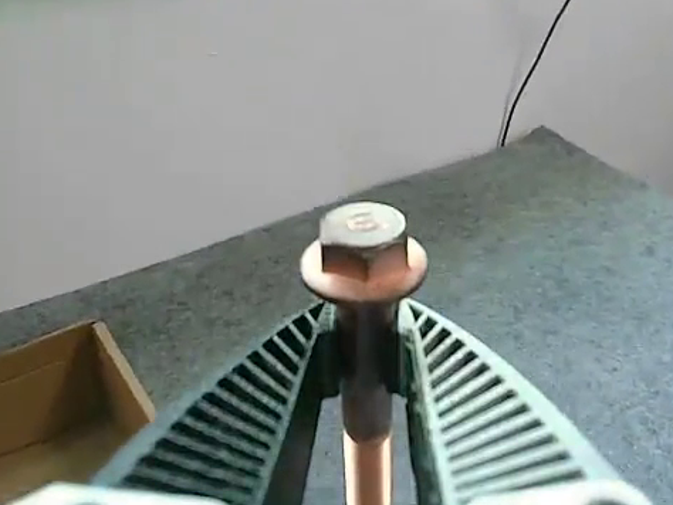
Query: Which object lies further away from the lens, the cardboard box located at (26, 403) or the spot at (98, 227)?
[A] the spot at (98, 227) [B] the cardboard box located at (26, 403)
Result: [A]
Query: Compute the depth of the spot at (328, 117) in camera coordinates.
[A] 52.6 cm [B] 35.8 cm
Result: [A]
Query: Pick the nearer of the spot at (530, 410) and the spot at (77, 477).
[A] the spot at (77, 477) [B] the spot at (530, 410)
Result: [B]
